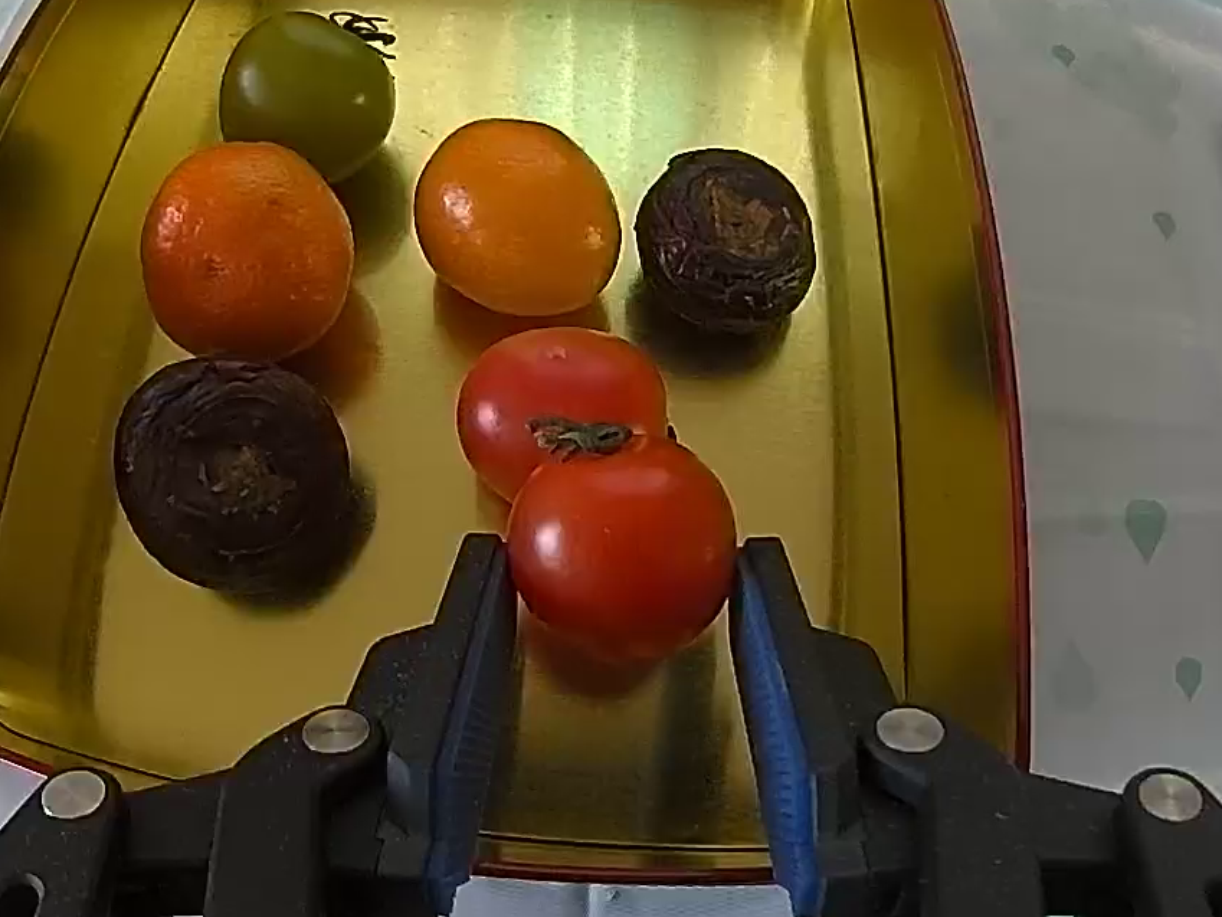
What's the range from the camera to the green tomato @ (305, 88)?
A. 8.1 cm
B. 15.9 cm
B.
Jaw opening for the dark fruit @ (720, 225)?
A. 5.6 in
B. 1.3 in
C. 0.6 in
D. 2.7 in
B.
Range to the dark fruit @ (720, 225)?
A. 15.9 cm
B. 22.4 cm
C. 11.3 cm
A.
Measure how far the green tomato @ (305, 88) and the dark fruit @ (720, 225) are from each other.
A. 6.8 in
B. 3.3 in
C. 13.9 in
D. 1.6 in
B.
